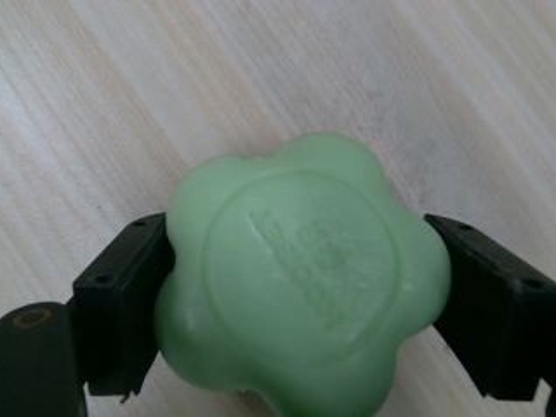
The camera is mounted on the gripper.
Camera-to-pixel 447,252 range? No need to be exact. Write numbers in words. Eight centimetres.
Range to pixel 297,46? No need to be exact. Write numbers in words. Twelve centimetres.
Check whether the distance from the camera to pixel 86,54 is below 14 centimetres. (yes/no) Yes.
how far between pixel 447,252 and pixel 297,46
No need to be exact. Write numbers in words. Seven centimetres.
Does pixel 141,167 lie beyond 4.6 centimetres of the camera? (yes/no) Yes.
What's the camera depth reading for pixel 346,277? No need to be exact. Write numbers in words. Seven centimetres.
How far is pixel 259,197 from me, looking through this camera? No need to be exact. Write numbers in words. Seven centimetres.
